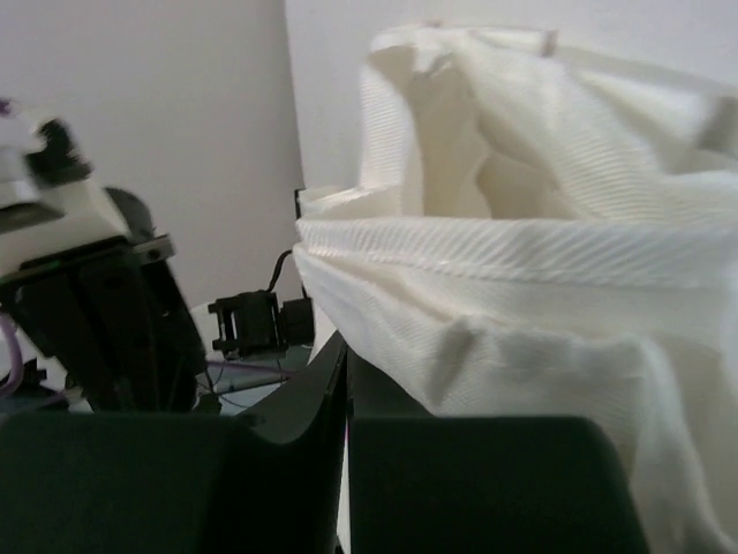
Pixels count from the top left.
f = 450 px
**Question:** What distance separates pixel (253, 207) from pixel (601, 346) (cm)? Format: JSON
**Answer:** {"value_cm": 81.6}

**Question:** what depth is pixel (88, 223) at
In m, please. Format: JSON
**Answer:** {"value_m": 0.214}

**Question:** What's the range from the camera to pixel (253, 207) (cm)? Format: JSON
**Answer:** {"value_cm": 84.6}

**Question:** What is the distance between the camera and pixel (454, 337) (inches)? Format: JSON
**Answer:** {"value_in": 3.8}

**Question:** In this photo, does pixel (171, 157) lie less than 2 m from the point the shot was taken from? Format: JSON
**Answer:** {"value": true}

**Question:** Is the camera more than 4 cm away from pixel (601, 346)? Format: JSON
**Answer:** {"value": true}

